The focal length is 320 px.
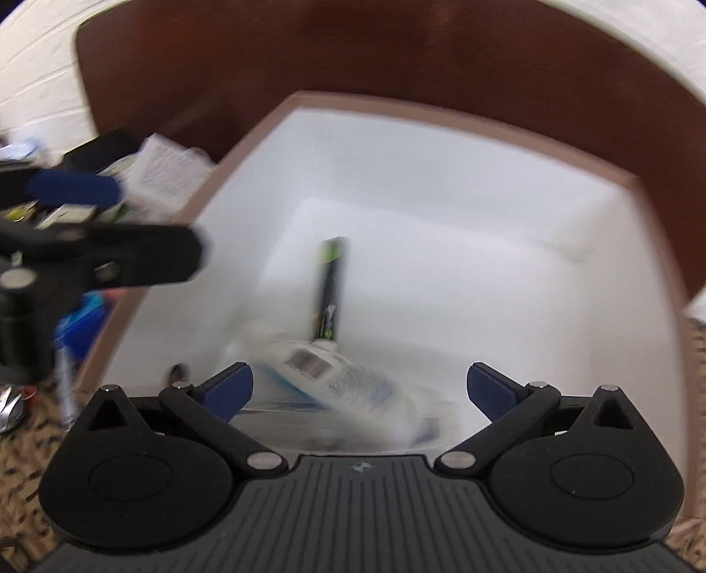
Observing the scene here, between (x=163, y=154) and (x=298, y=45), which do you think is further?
(x=163, y=154)

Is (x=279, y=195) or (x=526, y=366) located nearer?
(x=526, y=366)

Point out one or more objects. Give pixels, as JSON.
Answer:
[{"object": "packet", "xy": [340, 384]}]

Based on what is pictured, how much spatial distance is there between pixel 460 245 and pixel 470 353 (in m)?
0.11

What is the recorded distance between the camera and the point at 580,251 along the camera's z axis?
27.6cm

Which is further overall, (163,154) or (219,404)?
(163,154)

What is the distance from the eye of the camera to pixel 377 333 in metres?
0.25

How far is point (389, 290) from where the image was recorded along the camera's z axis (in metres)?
0.27

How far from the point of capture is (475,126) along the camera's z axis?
0.22 m

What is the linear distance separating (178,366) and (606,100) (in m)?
0.36

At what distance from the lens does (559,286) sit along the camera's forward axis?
0.907 ft

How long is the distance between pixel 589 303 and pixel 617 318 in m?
0.05

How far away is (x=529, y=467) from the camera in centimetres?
5.0

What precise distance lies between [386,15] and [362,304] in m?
0.23

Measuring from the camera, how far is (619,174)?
201mm

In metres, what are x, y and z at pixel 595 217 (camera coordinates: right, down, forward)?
(0.212, -0.062, 0.241)

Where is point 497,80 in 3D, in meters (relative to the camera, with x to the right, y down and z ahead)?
(0.101, -0.153, 0.197)

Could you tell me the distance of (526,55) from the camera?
0.568 ft
